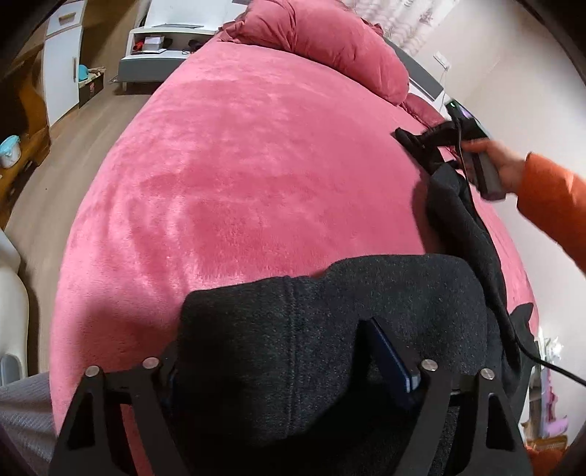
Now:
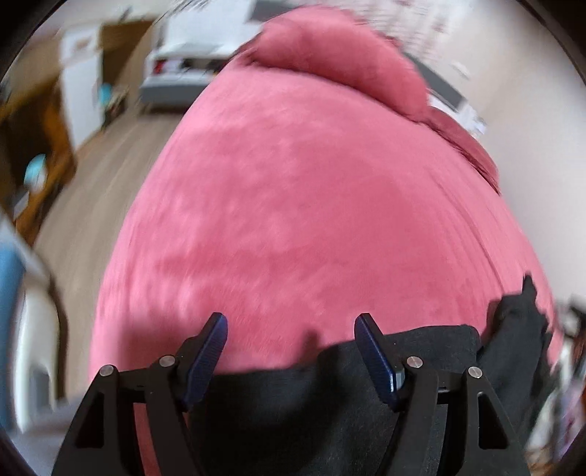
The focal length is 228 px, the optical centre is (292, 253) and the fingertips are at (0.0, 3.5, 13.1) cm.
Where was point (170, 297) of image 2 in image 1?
[158, 212]
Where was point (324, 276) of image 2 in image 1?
[324, 201]
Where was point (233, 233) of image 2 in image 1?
[228, 157]
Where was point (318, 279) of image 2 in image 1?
[319, 203]
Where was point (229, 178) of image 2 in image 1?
[221, 115]
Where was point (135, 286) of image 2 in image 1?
[116, 207]
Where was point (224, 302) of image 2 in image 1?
[220, 217]
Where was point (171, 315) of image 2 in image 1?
[158, 231]
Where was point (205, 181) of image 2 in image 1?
[197, 117]
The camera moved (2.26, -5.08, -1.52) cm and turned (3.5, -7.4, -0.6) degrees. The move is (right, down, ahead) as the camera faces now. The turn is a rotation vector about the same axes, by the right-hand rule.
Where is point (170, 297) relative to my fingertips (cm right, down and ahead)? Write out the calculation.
In image 1: (158, 212)
Lens distortion: too large to triangulate
Estimated depth ~ 15.0 cm
Right of the camera ~ -9.1 cm
Down from the camera ~ 3.2 cm
Offset = (right, down, depth) - fingertips = (-9.1, 3.2, 15.0) - (0.0, 3.5, 13.1) = (-9.1, -0.3, 1.9) cm
Between the fingers? no
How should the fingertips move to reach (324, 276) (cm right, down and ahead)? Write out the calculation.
In image 1: (324, 201)
Lens distortion: small
With the camera's turn undone = (324, 201) rotated by (-3.5, 7.4, 0.6) degrees = (355, 215)
Parallax in y = 215 - 276 = -61 px
Pixels from centre = 215 - 253 = -38 px
Depth = (focal length * move down - pixels from centre * move ahead) / parallax = (228 * (-5.08) - (-38) * (-1.52)) / (-61) = (-1158.24 - 57.76) / (-61) = -1216 / (-61) = 19.9 cm
Right of the camera = (x - centre x) * depth / focal length = (324 - 292) * 19.9 / 228 = 2.8 cm
Down from the camera = (y - centre y) * depth / focal length = (276 - 253) * 19.9 / 228 = 2.0 cm
Offset = (right, down, depth) - fingertips = (2.8, 2.0, 19.9) - (0.0, 3.5, 13.1) = (2.8, -1.5, 6.8) cm
Between the fingers? no
